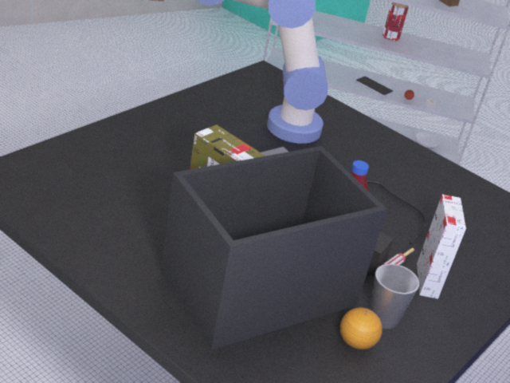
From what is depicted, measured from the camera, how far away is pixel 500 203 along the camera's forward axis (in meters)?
1.808

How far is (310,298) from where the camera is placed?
4.461 feet

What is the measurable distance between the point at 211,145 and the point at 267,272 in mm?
312

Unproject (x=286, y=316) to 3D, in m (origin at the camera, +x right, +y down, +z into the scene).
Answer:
(0.054, 0.213, 1.356)

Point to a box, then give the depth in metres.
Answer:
[441,246], 1.431 metres

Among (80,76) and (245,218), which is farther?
(80,76)

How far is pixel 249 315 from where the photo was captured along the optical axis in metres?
1.300

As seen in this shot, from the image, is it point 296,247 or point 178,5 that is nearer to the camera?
point 296,247

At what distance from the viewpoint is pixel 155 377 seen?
2066 mm

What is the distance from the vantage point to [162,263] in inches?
55.84

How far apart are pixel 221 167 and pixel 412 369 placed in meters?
0.469

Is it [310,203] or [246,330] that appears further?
[310,203]

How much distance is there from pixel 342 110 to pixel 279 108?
0.205m

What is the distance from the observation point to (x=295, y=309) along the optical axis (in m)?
1.358

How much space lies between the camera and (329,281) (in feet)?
4.461

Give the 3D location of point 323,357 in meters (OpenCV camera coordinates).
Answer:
(0.114, 0.278, 1.329)

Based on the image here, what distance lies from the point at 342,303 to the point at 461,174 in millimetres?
622

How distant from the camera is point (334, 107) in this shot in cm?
205.6
